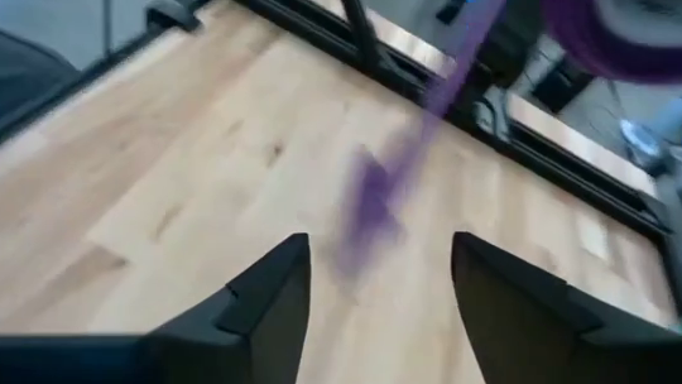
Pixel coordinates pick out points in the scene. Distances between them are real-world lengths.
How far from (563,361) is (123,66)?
463 millimetres

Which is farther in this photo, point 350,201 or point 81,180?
point 350,201

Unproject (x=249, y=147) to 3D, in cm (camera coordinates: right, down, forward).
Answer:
(-9.3, -4.6, 41.6)

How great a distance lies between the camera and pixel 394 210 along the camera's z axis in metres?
0.44

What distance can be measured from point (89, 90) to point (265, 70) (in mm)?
192

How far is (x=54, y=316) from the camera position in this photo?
0.27 metres

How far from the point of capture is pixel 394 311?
36.9 cm

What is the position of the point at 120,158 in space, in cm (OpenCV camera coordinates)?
(-19.1, -2.9, 35.3)

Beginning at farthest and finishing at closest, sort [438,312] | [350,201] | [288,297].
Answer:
[350,201]
[438,312]
[288,297]

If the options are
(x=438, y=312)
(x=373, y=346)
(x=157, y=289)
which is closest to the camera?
(x=157, y=289)

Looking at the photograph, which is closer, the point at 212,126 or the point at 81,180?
the point at 81,180

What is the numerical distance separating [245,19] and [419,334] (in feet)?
1.46

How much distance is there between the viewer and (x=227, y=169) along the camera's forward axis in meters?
0.39

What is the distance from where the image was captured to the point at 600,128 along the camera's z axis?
95.56 inches

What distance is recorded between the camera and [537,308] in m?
0.07

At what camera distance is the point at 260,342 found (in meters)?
0.06

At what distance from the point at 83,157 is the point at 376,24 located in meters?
0.49

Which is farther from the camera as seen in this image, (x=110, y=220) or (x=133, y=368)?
(x=110, y=220)

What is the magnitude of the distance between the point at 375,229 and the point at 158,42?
1.042ft

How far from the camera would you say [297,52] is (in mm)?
541

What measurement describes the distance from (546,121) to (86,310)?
0.69 metres

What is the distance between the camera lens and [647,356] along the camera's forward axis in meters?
0.05

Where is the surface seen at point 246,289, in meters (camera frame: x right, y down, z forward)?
(-0.017, 0.017, 0.072)
